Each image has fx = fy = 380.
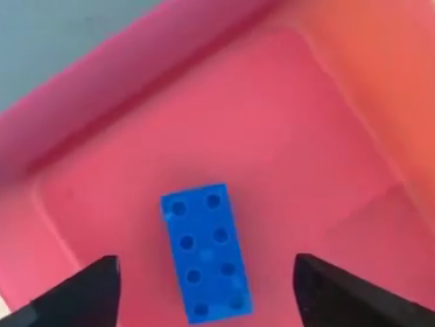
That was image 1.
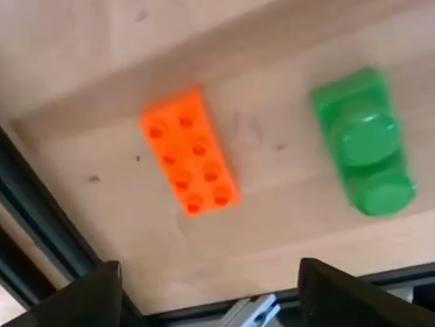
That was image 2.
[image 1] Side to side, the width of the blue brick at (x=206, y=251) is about 0.031 metres.
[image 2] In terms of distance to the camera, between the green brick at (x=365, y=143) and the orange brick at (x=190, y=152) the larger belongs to the orange brick.
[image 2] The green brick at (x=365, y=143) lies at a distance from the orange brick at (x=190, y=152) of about 0.082 metres.
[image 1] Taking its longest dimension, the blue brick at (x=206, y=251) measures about 0.061 metres.
